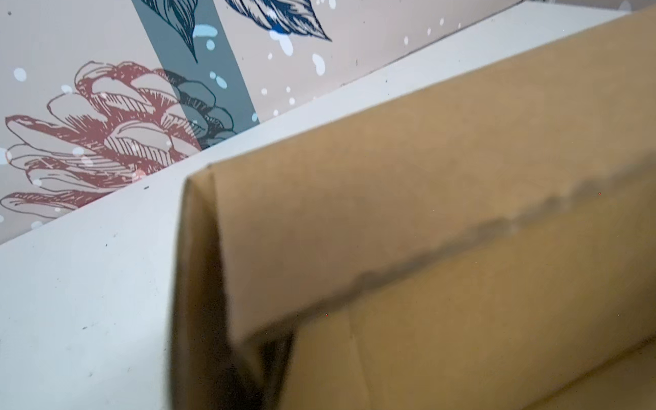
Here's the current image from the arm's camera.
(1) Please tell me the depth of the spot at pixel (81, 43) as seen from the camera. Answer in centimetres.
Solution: 37.4 centimetres
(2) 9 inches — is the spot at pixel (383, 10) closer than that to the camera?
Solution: No
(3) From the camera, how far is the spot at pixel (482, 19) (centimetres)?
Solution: 64.6 centimetres
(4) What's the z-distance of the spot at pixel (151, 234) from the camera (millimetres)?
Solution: 328 millimetres
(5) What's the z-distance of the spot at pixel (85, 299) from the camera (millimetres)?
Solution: 279 millimetres
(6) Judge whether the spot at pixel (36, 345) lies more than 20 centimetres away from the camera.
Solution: Yes
